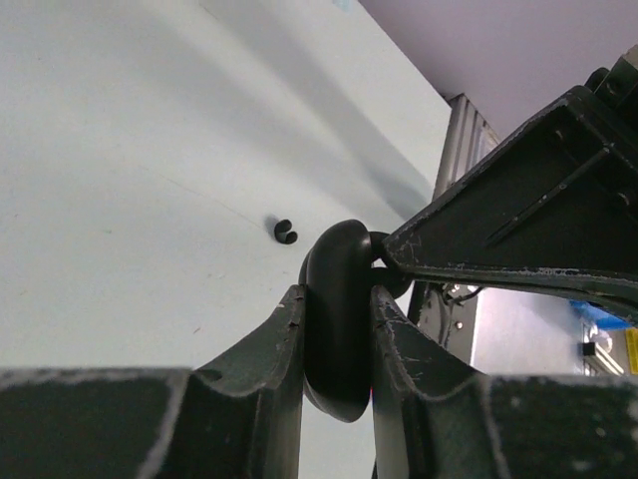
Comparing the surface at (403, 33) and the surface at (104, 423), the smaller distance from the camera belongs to the surface at (104, 423).
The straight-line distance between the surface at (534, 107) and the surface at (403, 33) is 28.0 cm.
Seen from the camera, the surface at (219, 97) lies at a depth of 45.1 cm.
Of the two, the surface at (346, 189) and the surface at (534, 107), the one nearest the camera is the surface at (346, 189).
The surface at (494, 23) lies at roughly 66.9 cm from the camera.
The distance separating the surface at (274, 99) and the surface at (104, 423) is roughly 49.7 cm.
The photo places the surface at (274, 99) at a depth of 49.7 cm.
